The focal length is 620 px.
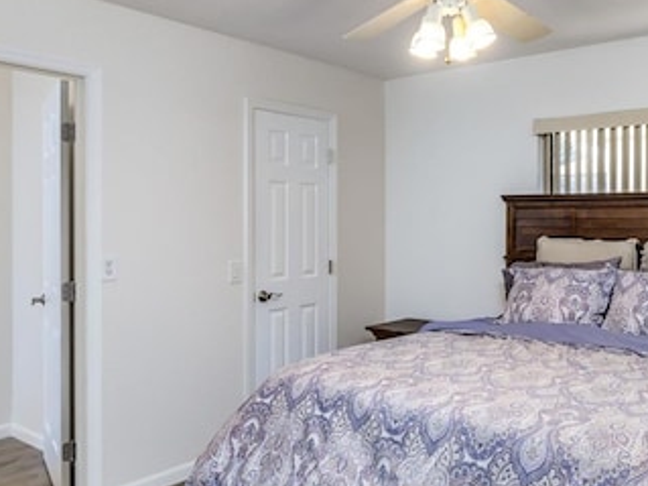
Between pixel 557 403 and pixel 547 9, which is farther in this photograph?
pixel 547 9

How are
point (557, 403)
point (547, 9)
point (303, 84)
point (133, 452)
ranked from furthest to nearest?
point (303, 84), point (133, 452), point (547, 9), point (557, 403)

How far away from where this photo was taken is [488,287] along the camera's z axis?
13.5 ft

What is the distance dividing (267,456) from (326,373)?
0.34m

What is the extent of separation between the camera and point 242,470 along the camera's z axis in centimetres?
232

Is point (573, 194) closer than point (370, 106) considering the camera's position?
Yes

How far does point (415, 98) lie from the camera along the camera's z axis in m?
4.52

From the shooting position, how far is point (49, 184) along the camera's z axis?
3615mm

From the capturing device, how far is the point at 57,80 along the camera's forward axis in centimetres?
346

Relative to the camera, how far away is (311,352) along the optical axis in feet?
14.1

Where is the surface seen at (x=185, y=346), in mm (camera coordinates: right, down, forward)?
(-725, 564, 3669)

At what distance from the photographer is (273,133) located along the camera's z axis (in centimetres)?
403

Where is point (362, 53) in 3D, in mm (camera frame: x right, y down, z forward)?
(259, -1207, 3969)

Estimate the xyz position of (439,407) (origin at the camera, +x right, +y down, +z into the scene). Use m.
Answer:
(0.36, 0.50, 1.89)

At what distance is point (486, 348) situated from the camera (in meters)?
2.63

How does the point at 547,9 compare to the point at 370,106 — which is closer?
the point at 547,9

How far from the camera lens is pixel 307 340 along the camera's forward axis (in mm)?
4271

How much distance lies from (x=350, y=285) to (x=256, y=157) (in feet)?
3.84

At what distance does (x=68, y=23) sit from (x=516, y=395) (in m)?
2.68

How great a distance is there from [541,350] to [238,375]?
1.97m

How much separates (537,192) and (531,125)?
1.44 ft

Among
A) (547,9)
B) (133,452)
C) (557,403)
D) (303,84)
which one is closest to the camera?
(557,403)

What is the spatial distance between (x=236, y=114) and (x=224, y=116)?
0.08m
